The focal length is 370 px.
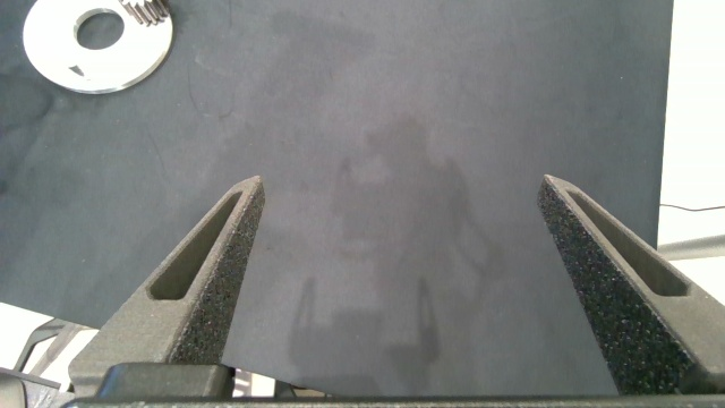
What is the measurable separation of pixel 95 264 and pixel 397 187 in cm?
28.2

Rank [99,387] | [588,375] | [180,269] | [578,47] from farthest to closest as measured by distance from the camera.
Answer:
[578,47], [588,375], [180,269], [99,387]

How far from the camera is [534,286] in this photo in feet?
1.12

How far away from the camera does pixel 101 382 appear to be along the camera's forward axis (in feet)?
0.21

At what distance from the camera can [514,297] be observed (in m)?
0.34

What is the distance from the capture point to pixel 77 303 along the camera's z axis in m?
0.32

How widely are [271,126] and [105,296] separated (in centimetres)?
21.2

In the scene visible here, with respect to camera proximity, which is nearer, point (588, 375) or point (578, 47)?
point (588, 375)

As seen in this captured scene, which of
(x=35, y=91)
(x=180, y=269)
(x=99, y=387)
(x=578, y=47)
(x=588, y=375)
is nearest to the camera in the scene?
(x=99, y=387)

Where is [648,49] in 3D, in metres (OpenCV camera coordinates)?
(0.318, -0.176, 0.412)

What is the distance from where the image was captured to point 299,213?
0.35 meters

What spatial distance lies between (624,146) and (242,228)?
417 millimetres

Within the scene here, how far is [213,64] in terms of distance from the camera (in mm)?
379

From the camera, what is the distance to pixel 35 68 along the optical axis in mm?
367

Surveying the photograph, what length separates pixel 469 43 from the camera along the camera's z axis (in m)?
0.40

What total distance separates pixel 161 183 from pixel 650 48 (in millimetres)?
543

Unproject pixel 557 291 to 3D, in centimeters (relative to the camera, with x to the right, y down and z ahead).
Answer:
(17.8, 8.2, 34.2)

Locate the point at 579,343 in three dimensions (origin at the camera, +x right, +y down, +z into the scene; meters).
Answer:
(0.193, 0.127, 0.332)

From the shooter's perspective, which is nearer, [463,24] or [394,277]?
[394,277]

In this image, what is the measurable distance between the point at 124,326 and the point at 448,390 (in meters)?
0.30

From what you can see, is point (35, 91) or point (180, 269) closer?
point (180, 269)

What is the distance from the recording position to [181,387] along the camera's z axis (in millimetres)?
62

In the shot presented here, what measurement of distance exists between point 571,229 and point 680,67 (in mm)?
453
